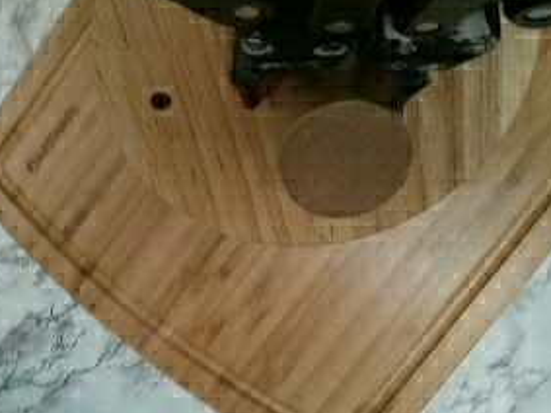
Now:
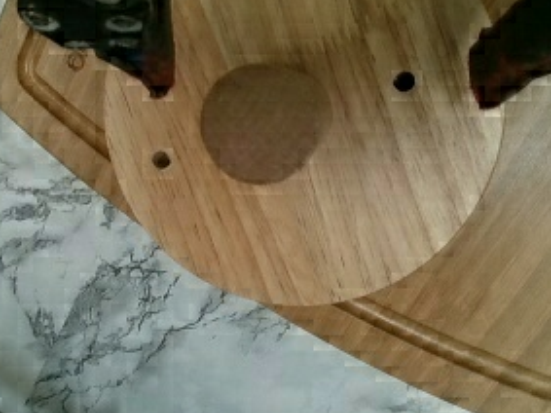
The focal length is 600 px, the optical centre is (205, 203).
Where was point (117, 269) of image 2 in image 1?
[39, 320]
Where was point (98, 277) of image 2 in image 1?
[23, 324]
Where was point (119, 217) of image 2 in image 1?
[47, 279]
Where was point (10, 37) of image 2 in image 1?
out of view
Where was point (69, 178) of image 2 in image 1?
[13, 245]
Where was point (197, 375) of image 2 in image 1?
[88, 410]
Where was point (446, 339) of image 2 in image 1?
[266, 395]
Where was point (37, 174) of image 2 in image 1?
out of view
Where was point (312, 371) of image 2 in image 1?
out of view
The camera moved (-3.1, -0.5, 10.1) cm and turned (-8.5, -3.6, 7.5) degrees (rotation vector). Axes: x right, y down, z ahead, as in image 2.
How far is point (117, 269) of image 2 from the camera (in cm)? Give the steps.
Match in image 1: (39, 320)
Lens distortion: small
Corrected for the turn = (39, 320) rotated by (8.5, 3.6, -7.5) degrees = (92, 246)
Disparity in x = 92 − 117 = -25 px
Pixels from centre = 92 − 205 = -113 px
Depth = (focal length × move right − pixels from centre × move ahead) ÷ disparity = (600 × (-3.1) − (-113) × 10.1) ÷ (-25) = (-1860 − (-1141.3)) ÷ (-25) = -718.7 ÷ (-25) = 28.7 cm
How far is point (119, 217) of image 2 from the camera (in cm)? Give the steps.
Match in image 1: (47, 279)
Lens distortion: small
Corrected for the turn = (47, 279) rotated by (8.5, 3.6, -7.5) degrees = (93, 206)
Disparity in x = 93 − 119 = -26 px
Pixels from centre = 93 − 205 = -112 px
Depth = (focal length × move right − pixels from centre × move ahead) ÷ disparity = (600 × (-3.1) − (-112) × 10.1) ÷ (-26) = (-1860 − (-1131.2)) ÷ (-26) = -728.8 ÷ (-26) = 28.0 cm
